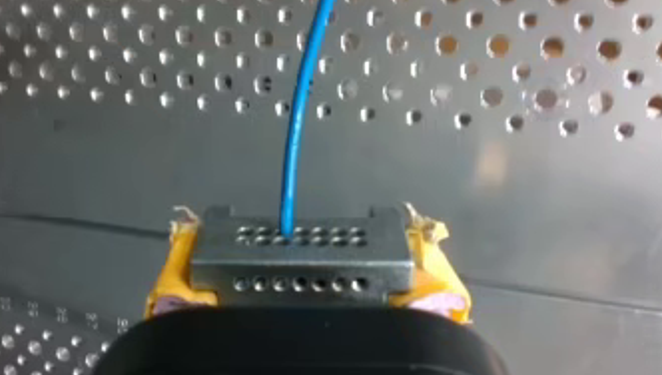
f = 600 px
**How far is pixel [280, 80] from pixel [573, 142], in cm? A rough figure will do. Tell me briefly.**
~14 centimeters

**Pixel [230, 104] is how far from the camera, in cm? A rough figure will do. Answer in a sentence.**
Its depth is about 31 centimeters.

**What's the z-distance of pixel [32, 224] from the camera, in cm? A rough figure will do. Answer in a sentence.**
That's 35 centimeters.

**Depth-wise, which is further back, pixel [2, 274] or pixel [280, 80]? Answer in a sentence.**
The farther one is pixel [2, 274].

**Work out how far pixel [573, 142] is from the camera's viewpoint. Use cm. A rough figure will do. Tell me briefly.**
Roughly 26 centimeters from the viewpoint.

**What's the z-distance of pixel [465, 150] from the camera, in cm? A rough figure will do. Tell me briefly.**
28 centimeters.

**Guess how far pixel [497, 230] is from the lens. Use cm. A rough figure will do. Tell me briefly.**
Around 28 centimeters.

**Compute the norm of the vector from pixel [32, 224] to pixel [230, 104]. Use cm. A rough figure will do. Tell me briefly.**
Just about 15 centimeters.

